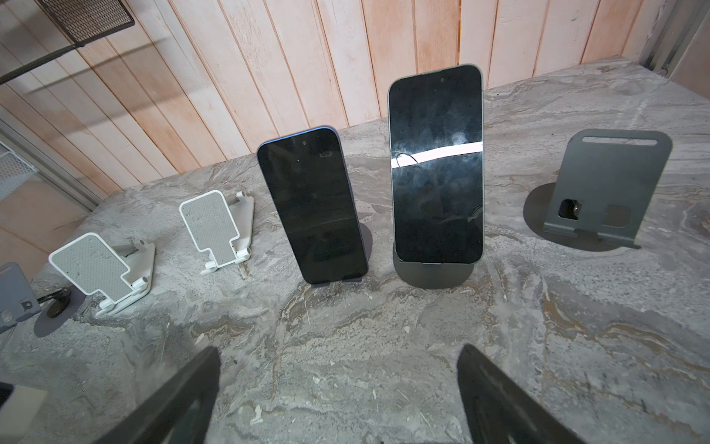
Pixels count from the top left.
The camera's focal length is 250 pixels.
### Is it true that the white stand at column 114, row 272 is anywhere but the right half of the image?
Yes

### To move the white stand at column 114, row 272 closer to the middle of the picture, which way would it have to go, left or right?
Right

